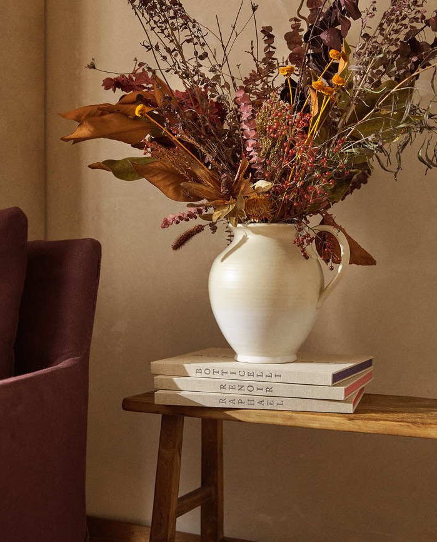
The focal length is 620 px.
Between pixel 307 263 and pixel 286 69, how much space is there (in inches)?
14.1

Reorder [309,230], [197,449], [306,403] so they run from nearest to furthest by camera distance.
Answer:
1. [306,403]
2. [309,230]
3. [197,449]

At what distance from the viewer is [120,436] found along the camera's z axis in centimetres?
176

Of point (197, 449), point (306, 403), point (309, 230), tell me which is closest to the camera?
point (306, 403)

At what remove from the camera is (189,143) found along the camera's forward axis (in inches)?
48.8

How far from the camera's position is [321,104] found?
47.0 inches

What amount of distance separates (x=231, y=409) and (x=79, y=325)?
344 millimetres

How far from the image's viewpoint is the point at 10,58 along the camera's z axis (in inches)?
69.7

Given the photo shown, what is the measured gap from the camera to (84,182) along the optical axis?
1.83m

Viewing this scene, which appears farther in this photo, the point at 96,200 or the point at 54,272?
the point at 96,200

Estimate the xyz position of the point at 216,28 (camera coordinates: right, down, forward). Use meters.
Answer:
(0.00, -0.64, 1.64)

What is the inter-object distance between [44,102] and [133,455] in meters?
1.09

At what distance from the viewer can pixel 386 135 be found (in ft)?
3.75

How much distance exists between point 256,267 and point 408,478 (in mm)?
713

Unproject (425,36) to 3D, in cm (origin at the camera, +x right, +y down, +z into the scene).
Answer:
(47, -54, 143)

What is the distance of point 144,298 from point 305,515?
71 cm

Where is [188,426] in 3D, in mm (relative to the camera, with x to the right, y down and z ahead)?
(-82, 424, 1685)

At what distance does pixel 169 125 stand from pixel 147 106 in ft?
0.23

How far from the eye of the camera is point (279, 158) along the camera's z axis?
1.12 m

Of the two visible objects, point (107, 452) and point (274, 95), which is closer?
point (274, 95)

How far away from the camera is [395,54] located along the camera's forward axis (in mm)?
1179

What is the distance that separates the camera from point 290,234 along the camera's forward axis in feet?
3.85

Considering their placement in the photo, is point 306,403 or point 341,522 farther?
point 341,522
